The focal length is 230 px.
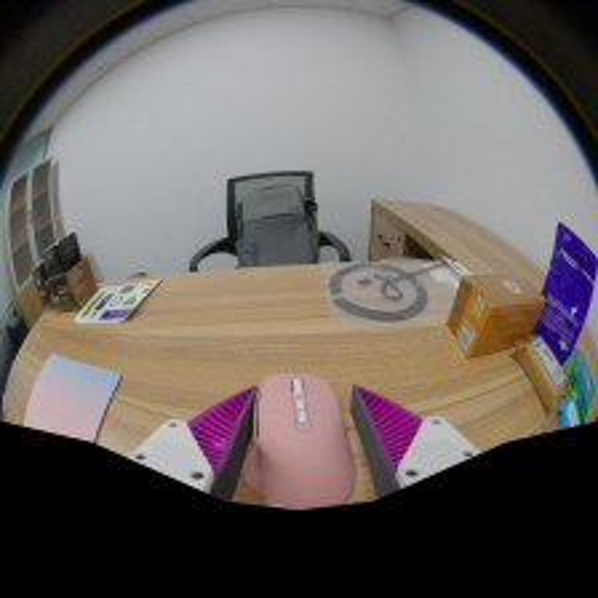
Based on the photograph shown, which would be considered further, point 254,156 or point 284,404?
point 254,156

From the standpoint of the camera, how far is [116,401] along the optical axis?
18.0 centimetres

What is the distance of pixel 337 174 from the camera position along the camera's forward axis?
4.345 feet

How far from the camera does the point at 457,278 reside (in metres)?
0.369

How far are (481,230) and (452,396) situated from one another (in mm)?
866

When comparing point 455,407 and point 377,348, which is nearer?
point 455,407

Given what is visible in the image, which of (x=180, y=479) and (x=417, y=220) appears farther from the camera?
(x=417, y=220)

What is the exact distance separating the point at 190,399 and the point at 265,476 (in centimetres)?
11.5

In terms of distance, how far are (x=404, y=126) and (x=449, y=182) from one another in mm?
537

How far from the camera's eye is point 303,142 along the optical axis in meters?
1.211

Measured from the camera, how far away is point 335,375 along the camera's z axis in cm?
22.3

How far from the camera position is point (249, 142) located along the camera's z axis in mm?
1199

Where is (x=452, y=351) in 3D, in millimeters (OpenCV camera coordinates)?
(183, 63, 231)

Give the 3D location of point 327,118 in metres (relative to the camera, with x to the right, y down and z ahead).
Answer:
(0.171, -1.113, 1.118)

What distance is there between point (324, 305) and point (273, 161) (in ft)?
4.269

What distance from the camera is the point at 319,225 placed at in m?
1.510

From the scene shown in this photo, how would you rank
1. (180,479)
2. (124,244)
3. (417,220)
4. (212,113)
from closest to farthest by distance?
(180,479)
(417,220)
(212,113)
(124,244)

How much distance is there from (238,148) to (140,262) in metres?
1.199

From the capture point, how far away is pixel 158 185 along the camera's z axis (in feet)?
4.220

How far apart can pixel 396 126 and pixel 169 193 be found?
161.1 cm

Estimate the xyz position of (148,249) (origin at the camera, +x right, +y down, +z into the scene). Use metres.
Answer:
(-1.193, -0.386, 1.533)

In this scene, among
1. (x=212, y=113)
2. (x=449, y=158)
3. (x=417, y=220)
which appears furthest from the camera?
(x=212, y=113)

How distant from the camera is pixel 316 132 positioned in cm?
117.0
